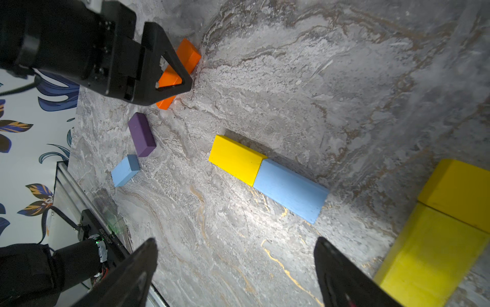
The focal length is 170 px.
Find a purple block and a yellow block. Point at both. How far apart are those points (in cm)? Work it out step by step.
Purple block: at (142, 135), depth ≈ 26.2 cm
Yellow block: at (239, 160), depth ≈ 17.6 cm
Gap across the image ≈ 15.0 cm
Depth gap = 26.2 − 17.6 = 8.6 cm
Total distance = √(gap across the image² + depth gap²) = √(15.0² + 8.6²) = 17.3 cm
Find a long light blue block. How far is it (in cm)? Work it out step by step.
Position in the image: (126, 168)
Edges: (118, 163), (131, 177)
Size in the image = √((131 − 118)² + (177 − 163)²) = 19 px
Actual size ≈ 3.2 cm
Depth = focal length × actual size / size in the image = 170 × 3.2 / 19 = 28.6 cm
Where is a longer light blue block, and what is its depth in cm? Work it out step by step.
Position in the image: (302, 195)
Edges: (281, 205), (297, 174)
Size in the image = √((297 − 281)² + (205 − 174)²) = 35 px
Actual size ≈ 3.0 cm
Depth = focal length × actual size / size in the image = 170 × 3.0 / 35 = 14.6 cm
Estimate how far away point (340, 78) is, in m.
0.148
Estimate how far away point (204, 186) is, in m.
0.218
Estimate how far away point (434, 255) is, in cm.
10.6
